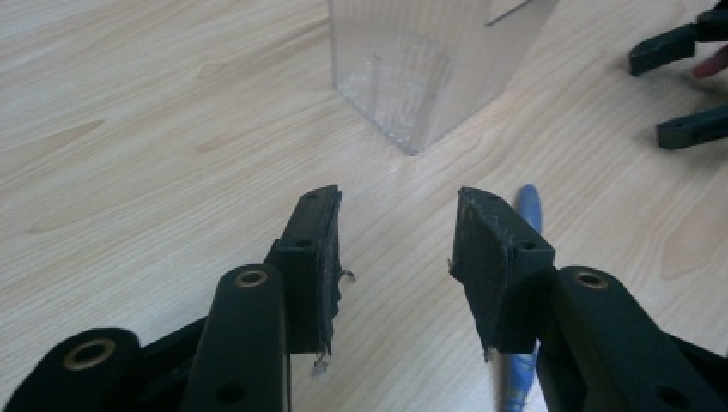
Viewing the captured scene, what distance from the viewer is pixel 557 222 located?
0.22m

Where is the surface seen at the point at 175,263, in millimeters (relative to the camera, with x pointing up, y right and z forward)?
(-29, -94, 186)

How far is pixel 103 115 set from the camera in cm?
22.7

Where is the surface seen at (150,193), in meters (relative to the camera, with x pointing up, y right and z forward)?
(0.007, -0.118, 0.204)

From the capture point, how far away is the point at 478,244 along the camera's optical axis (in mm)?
91

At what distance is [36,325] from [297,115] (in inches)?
6.70

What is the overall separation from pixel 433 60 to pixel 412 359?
0.454ft

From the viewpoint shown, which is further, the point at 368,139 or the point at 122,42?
the point at 122,42

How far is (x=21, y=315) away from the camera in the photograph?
168 millimetres

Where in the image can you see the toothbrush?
(527, 210)

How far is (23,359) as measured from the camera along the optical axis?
0.522 feet

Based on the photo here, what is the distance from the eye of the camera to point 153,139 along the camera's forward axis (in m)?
0.22

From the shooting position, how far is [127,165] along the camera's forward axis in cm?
21.1

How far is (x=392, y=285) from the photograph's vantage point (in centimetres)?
19.0

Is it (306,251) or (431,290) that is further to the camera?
(431,290)

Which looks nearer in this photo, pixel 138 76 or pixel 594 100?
pixel 138 76

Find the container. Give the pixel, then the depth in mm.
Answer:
(412, 69), 184 mm

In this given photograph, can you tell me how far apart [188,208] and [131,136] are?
65 millimetres

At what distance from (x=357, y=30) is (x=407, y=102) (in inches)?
1.81
